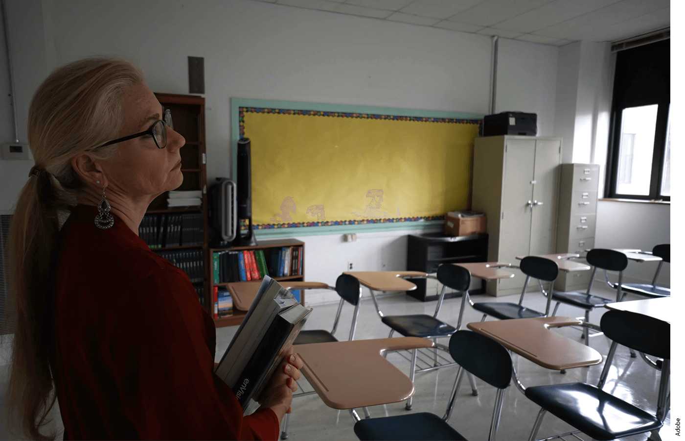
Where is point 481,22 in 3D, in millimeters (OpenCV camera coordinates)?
(1652, -2348, 5062)

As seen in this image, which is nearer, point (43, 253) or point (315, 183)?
point (43, 253)

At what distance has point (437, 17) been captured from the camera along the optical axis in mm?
4898

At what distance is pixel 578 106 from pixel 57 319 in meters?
6.57

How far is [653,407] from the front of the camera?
110 inches

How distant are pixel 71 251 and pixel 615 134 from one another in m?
7.01

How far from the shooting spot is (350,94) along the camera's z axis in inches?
192

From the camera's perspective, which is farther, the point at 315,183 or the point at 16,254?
the point at 315,183

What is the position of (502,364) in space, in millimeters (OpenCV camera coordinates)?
(700, 630, 1864)

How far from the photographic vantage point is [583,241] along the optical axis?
18.6 feet

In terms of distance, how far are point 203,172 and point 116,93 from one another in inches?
137

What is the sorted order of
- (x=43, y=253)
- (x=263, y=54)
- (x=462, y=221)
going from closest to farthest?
1. (x=43, y=253)
2. (x=263, y=54)
3. (x=462, y=221)

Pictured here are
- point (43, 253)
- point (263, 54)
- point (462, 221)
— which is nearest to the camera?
point (43, 253)

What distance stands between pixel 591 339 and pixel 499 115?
2.75m

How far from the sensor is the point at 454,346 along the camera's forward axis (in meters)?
2.12

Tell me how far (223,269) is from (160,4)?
2585 millimetres

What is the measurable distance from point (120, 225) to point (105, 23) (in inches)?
159

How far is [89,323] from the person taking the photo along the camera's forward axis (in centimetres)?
65

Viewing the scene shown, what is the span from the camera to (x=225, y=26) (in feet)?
14.1

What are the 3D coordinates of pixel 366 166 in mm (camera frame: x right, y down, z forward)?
(287, -640, 5055)

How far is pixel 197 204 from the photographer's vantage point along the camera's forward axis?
4070mm

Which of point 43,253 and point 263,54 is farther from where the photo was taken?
point 263,54

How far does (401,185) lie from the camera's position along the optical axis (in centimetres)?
529
